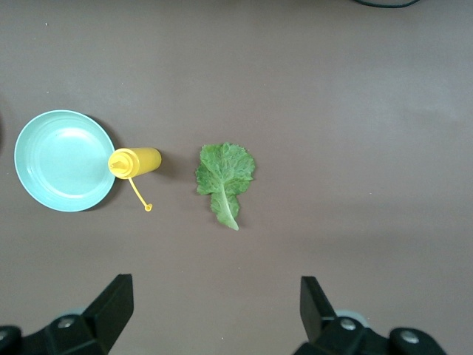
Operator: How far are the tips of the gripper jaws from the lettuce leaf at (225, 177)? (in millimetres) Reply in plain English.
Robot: Straight-line range from the fingertips to the lettuce leaf at (225, 177): 402 millimetres.
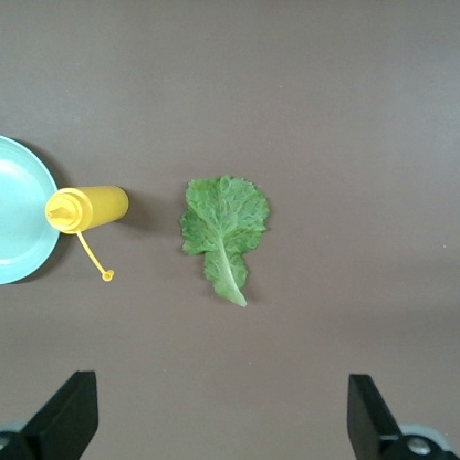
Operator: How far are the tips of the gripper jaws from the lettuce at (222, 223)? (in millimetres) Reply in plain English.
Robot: Straight-line range from the fingertips to the lettuce at (222, 223): 401 millimetres.
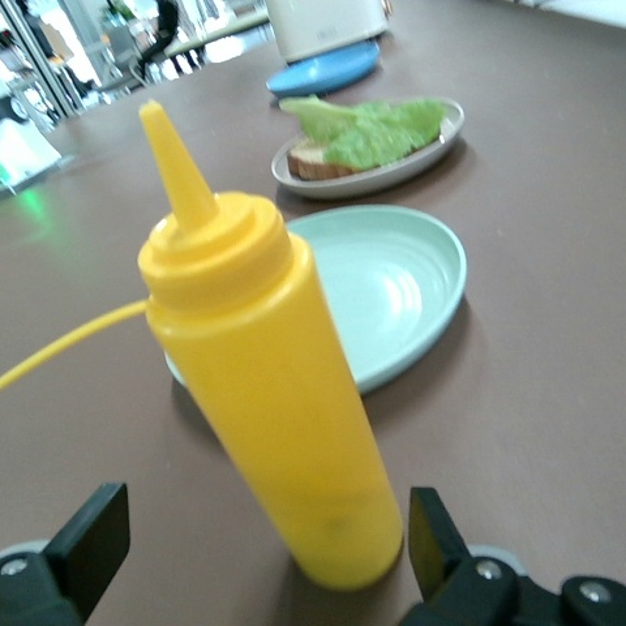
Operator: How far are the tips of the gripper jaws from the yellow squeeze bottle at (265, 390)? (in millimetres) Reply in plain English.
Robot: Straight-line range from the fingertips to the yellow squeeze bottle at (265, 390): 54 millimetres.
